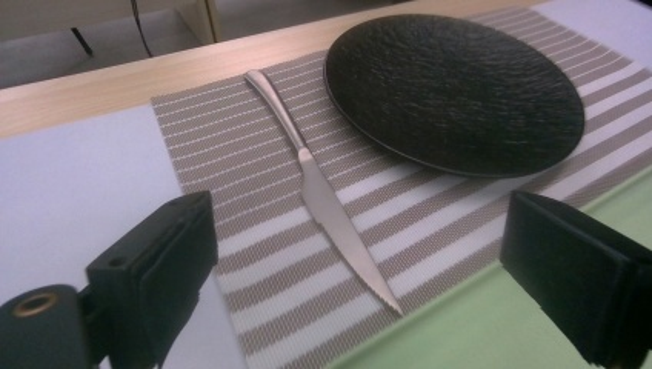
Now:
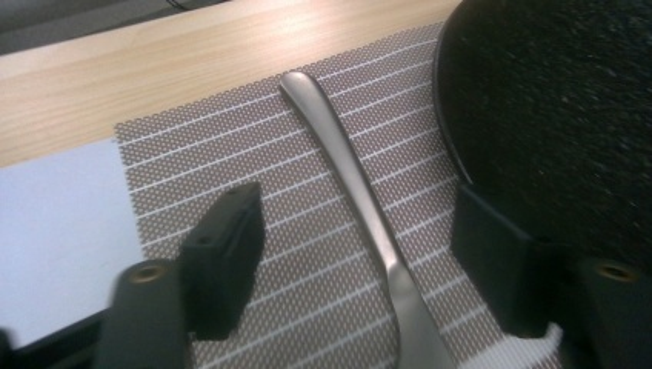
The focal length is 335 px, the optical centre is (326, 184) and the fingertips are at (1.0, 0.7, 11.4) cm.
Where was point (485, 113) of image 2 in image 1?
[354, 82]
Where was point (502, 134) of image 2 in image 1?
[363, 92]
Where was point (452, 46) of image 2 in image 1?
[336, 51]
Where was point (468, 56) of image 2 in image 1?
[345, 56]
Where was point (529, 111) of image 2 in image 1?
[380, 82]
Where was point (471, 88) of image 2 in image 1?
[347, 71]
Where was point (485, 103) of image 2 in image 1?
[354, 78]
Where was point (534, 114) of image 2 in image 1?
[383, 84]
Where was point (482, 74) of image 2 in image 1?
[353, 65]
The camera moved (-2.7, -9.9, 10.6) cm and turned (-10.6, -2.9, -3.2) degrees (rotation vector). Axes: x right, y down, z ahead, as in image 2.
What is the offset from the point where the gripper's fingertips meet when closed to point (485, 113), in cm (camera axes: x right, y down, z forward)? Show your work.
In image 1: (354, 82)
Lens distortion: small
Corrected for the turn = (354, 82) rotated by (10.6, 2.9, 3.2) degrees = (382, 11)
Parallax in x = 382 - 485 = -103 px
Pixels from centre = 382 - 326 = 56 px
Depth = (focal length × move right - pixels from centre × move ahead) / parallax = (335 × (-2.7) - 56 × 10.6) / (-103) = (-904.5 - 593.6) / (-103) = -1498.1 / (-103) = 14.5 cm
Right of the camera = (x - centre x) × depth / focal length = (485 - 326) × 14.5 / 335 = 6.9 cm
Down from the camera = (y - centre y) × depth / focal length = (113 - 184) × 14.5 / 335 = -3.1 cm
From the fingertips = (right, down, depth) - fingertips = (6.9, -3.1, 14.5) - (1.0, 0.7, 11.4) = (5.9, -3.8, 3.1) cm
Would closing now pinch that exact spot? no
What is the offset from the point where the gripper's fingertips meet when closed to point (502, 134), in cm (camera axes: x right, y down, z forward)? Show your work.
In image 1: (363, 92)
Lens distortion: small
Corrected for the turn = (363, 92) rotated by (10.6, 2.9, 3.2) degrees = (391, 23)
Parallax in x = 391 - 502 = -111 px
Pixels from centre = 391 - 326 = 65 px
Depth = (focal length × move right - pixels from centre × move ahead) / parallax = (335 × (-2.7) - 65 × 10.6) / (-111) = (-904.5 - 689) / (-111) = -1593.5 / (-111) = 14.4 cm
Right of the camera = (x - centre x) × depth / focal length = (502 - 326) × 14.4 / 335 = 7.6 cm
Down from the camera = (y - centre y) × depth / focal length = (134 - 184) × 14.4 / 335 = -2.1 cm
From the fingertips = (right, down, depth) - fingertips = (7.6, -2.1, 14.4) - (1.0, 0.7, 11.4) = (6.6, -2.8, 3.0) cm
Would closing now pinch that exact spot? no
